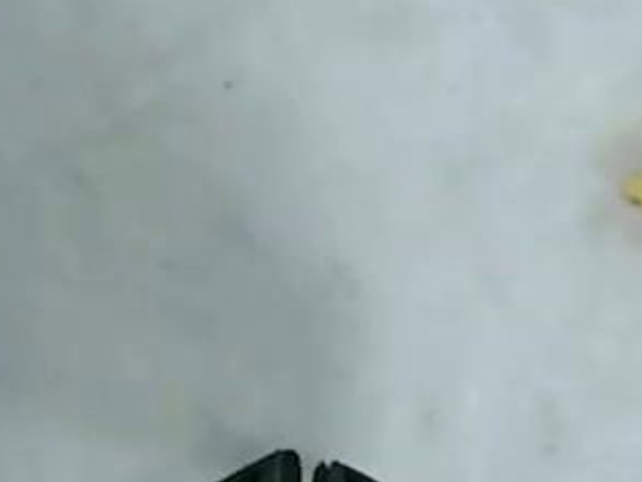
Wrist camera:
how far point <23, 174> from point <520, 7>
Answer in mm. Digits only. 58
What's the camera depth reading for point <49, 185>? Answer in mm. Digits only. 116
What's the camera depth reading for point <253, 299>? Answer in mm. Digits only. 120
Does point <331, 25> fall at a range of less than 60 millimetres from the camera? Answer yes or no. no
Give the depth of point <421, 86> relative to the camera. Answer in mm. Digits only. 112
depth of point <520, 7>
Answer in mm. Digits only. 109
